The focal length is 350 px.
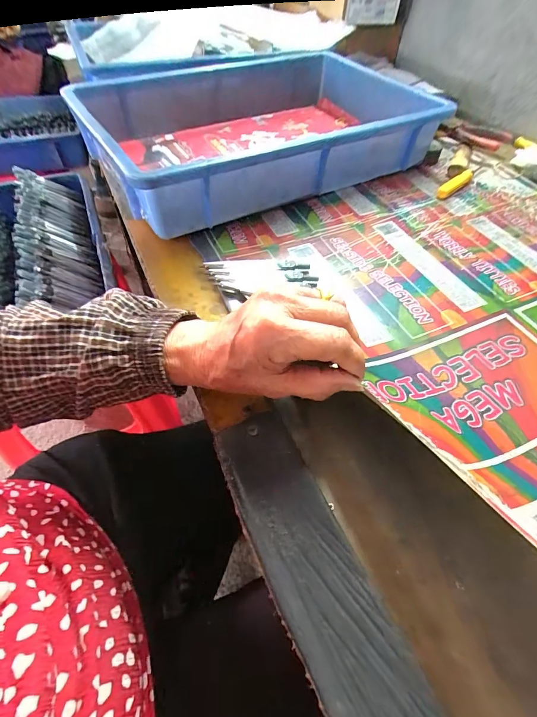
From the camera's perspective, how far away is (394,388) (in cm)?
27.0

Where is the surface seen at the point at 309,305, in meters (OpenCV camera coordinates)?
(0.024, -0.031, 0.210)

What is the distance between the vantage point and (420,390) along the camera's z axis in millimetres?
278

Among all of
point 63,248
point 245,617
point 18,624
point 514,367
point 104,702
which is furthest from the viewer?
point 63,248

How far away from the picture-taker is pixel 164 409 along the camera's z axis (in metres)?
0.79

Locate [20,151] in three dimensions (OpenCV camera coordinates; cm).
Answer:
(-53.9, -44.9, 77.0)

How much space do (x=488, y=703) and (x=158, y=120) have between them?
72.8cm

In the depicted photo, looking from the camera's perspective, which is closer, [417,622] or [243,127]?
[417,622]

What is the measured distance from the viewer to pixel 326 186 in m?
0.44

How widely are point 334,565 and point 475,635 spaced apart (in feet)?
0.26

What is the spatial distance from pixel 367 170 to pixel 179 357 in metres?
0.37

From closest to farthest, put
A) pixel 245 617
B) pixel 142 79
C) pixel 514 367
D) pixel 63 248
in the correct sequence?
pixel 514 367
pixel 245 617
pixel 142 79
pixel 63 248

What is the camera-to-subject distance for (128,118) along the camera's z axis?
0.51 metres

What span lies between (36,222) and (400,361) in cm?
55.0

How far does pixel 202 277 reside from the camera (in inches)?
13.86

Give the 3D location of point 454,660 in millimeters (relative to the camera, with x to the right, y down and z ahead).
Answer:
(96, 156, 183)

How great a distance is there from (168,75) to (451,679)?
67.0 cm

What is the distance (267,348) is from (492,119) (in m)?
0.66

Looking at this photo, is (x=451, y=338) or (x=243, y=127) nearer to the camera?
(x=451, y=338)

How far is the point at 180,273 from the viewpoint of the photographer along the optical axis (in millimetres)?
352

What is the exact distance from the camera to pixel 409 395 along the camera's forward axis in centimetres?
26.8

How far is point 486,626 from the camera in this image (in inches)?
7.52
